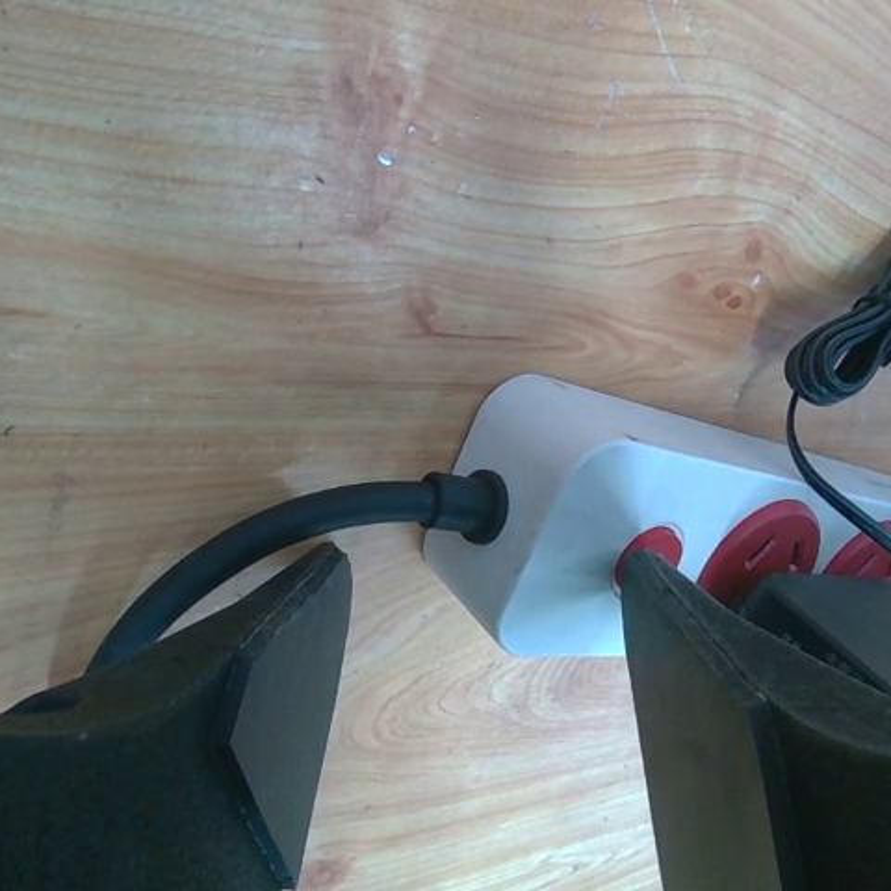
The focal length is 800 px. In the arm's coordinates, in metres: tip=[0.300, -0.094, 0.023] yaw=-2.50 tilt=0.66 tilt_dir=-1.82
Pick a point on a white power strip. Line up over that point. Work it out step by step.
White power strip: pixel (624, 474)
Going straight down, the gripper lands at: (485, 553)
Offset right in the picture ≈ 0.019 m
Offset up in the picture ≈ 0.018 m
Picture right, in the arm's axes = (cos(yaw), sin(yaw)) = (cos(-2.50), sin(-2.50)) = (-0.801, -0.598)
Picture up, in the arm's axes = (-sin(yaw), cos(yaw)) = (0.598, -0.801)
Move = offset right × picture right + offset up × picture up = 0.019 × (-0.801, -0.598) + 0.018 × (0.598, -0.801) = (-0.004, -0.026) m
Goal = tip + move = (0.300, -0.094) + (-0.004, -0.026) = (0.296, -0.120) m
Distance to move = √((-0.004)² + (-0.026)²) = 0.026 m
Lined up to begin with (within 0.02 m)? 0.026 ≥ 0.02, so no
